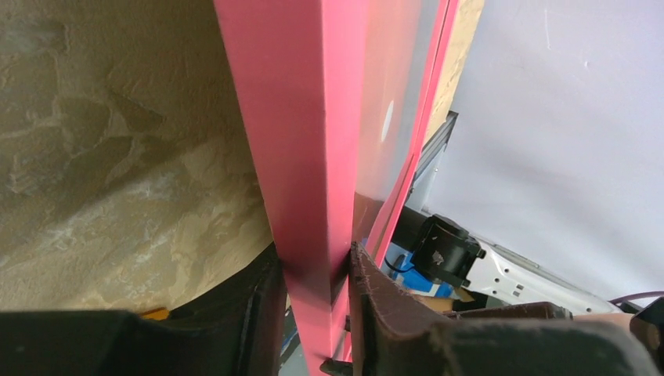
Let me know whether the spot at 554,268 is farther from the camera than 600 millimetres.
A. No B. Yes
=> B
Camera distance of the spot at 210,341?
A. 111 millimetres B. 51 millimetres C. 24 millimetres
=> B
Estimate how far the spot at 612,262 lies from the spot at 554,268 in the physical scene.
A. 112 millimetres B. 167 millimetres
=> A
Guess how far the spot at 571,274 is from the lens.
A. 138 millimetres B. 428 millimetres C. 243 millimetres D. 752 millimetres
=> D
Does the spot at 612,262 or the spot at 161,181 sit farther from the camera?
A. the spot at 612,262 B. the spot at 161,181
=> A
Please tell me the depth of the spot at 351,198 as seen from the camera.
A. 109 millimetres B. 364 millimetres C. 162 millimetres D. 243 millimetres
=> A
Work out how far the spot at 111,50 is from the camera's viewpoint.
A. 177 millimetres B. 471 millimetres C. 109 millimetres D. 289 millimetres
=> C
